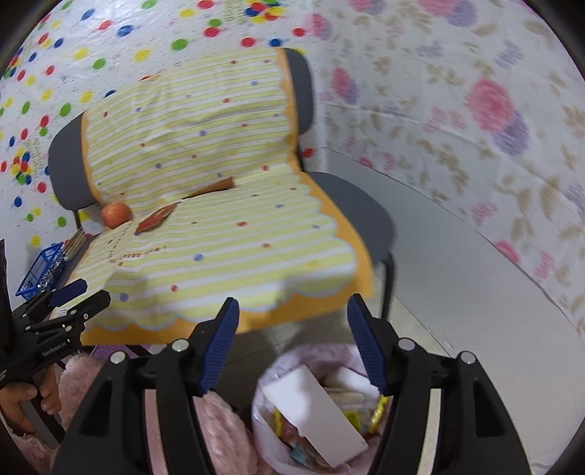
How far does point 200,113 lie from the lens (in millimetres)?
430

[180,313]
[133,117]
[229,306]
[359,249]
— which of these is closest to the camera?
[229,306]

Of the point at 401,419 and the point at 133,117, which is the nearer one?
the point at 401,419

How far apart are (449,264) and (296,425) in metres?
0.517

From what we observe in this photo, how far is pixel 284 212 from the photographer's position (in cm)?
38.4

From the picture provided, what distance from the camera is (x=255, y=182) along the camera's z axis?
1.749 feet

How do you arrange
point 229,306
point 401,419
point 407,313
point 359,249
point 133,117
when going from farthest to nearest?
point 407,313 > point 133,117 > point 359,249 > point 229,306 > point 401,419

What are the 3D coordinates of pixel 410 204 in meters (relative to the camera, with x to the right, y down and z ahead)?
(0.330, -0.117, 0.561)

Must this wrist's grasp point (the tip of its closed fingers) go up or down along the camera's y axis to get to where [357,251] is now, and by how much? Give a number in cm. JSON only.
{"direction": "up", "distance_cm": 3.0}

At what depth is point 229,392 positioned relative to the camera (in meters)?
0.556

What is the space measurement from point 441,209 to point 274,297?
463 mm

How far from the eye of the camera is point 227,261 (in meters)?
0.300

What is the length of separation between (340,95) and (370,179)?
31.1 cm

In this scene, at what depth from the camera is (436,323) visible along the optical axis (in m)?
0.582

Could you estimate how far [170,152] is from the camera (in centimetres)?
45.4

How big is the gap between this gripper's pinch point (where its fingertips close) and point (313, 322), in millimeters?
643

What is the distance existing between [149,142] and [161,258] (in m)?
0.318

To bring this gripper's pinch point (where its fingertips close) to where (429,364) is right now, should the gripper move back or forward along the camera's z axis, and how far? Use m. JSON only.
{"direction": "back", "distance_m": 0.069}

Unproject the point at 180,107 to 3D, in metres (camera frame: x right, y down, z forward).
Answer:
(-0.263, -0.326, 0.409)

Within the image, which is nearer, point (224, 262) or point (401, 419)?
point (401, 419)

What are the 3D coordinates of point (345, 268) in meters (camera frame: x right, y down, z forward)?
(0.068, 0.027, 0.278)

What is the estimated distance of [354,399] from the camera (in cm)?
35.6

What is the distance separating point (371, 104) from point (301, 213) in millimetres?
445

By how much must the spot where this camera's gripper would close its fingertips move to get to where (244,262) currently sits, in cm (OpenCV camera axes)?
(-6.5, -1.6, 16.7)

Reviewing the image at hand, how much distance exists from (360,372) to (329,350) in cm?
8.4

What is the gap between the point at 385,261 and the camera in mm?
316

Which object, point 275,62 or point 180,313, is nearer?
point 180,313
